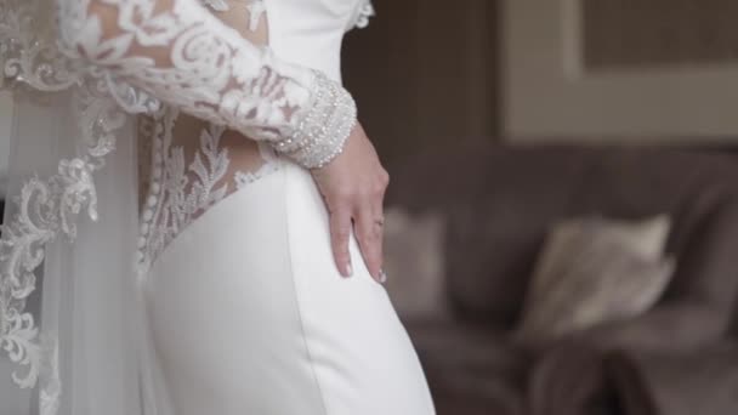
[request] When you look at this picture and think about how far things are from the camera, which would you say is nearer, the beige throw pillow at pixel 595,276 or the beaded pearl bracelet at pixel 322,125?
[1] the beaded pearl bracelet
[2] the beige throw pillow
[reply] [1]
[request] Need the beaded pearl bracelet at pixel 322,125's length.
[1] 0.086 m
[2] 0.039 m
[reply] [1]
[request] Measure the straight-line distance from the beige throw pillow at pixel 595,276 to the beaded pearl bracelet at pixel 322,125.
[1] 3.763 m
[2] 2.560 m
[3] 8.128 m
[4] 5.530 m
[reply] [2]
